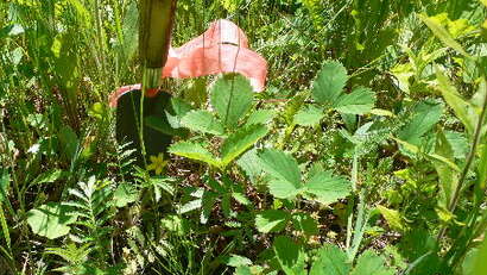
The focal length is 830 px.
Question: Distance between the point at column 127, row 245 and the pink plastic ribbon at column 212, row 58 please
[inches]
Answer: Straight line: 5.6 inches.

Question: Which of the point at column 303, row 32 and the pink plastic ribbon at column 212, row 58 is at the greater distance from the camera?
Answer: The point at column 303, row 32 is farther.

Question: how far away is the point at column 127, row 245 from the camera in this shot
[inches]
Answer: Somewhere near 22.4 inches.

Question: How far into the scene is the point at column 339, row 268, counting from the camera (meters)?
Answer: 0.458 meters or so.

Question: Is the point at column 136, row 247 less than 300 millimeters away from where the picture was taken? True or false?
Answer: False.

